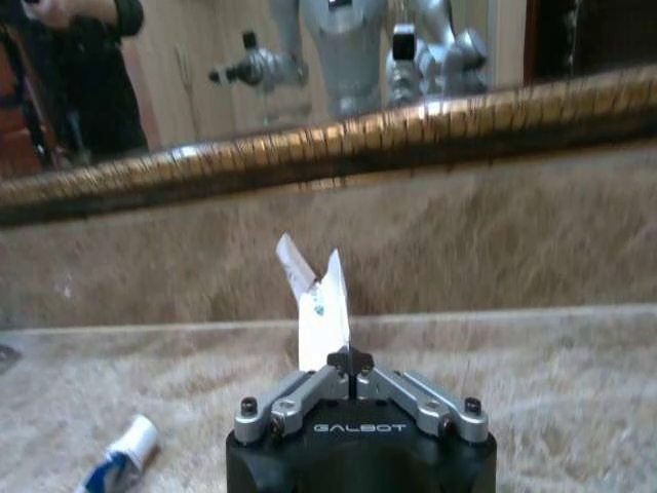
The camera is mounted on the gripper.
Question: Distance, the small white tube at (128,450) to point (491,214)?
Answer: Looks like 14.8 in.

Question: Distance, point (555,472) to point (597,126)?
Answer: Looks like 8.8 in.

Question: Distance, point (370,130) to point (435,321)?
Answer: Looks like 7.0 in.

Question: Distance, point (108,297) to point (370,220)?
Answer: Looks like 15.1 in.

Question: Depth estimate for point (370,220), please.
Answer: Point (370,220) sits about 14.4 in away.

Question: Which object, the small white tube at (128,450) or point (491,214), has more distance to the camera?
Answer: Point (491,214) is farther.

